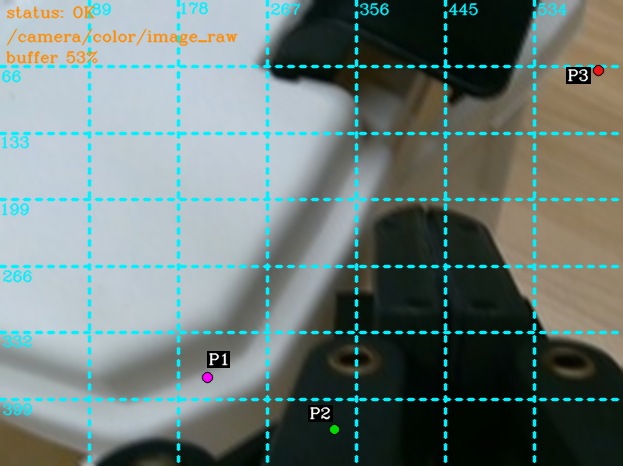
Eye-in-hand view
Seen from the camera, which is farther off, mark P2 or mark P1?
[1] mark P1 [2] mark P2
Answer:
[1] mark P1
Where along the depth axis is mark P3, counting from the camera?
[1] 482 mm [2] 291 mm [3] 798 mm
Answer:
[2] 291 mm
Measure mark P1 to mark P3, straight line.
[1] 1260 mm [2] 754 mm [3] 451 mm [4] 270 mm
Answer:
[4] 270 mm
